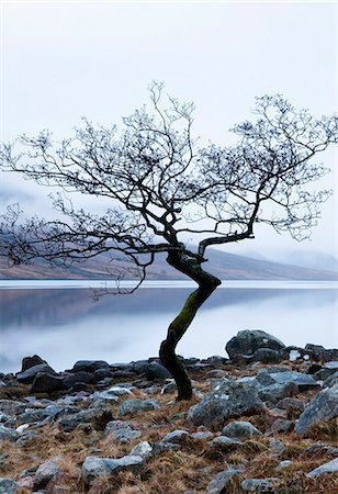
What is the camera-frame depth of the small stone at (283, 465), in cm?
759.2
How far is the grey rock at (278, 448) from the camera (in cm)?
854.3
